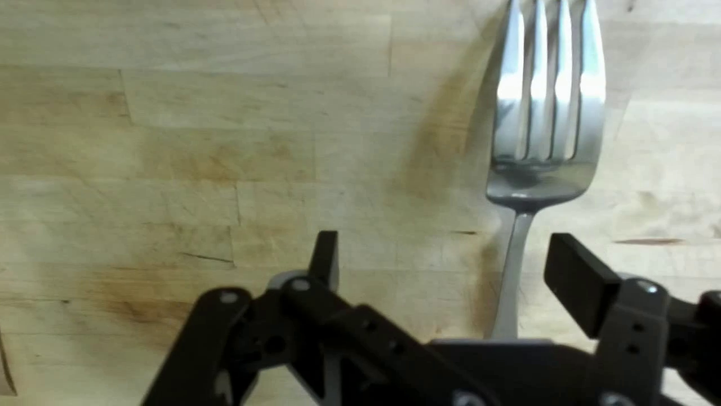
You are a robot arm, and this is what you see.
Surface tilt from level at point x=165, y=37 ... 0 degrees
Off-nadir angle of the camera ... 27 degrees
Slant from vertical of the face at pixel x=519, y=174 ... 86 degrees
